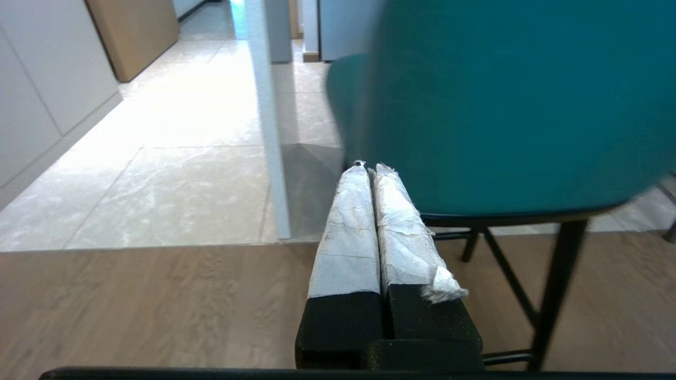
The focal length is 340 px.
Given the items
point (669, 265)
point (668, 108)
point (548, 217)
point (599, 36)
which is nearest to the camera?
point (599, 36)

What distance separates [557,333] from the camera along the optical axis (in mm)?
886

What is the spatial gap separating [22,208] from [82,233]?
1.032 ft

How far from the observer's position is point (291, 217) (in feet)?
3.685

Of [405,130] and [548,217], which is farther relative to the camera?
[548,217]

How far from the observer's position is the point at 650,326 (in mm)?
900

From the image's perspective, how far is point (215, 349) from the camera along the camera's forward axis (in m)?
0.847

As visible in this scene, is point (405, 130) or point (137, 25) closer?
point (405, 130)

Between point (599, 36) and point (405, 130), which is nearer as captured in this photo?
point (599, 36)

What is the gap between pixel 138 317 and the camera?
0.908 m

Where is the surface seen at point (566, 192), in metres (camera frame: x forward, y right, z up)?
(0.362, 0.244, 0.001)

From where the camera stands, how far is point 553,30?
228 mm

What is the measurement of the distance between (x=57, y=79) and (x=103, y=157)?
0.393 metres

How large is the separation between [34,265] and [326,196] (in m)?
0.957

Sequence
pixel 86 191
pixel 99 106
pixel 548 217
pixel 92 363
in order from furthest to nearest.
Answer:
pixel 99 106, pixel 86 191, pixel 92 363, pixel 548 217

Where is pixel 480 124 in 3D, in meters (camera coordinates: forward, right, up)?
(0.290, 0.121, 0.059)

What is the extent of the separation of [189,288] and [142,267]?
0.181 metres

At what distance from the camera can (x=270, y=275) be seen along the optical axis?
1.024m

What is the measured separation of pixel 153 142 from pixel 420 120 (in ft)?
5.338

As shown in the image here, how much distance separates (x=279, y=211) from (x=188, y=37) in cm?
274.1

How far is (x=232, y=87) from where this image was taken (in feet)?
7.047

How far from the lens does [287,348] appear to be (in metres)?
0.848

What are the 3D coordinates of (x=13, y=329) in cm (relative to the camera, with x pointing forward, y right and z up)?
(88.2, -84.4, -35.3)
